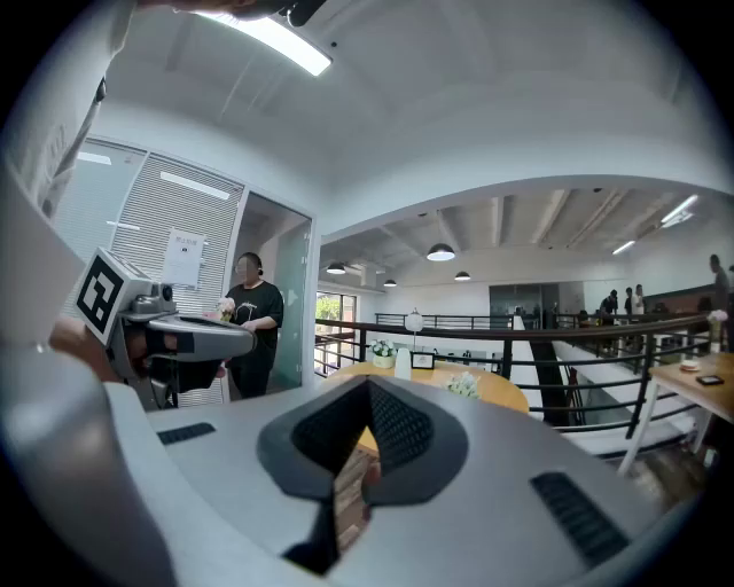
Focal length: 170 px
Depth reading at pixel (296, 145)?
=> 1.84 meters.
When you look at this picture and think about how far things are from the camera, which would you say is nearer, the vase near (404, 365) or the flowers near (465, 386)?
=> The flowers.
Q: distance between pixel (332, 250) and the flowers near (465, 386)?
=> 5.69 meters.
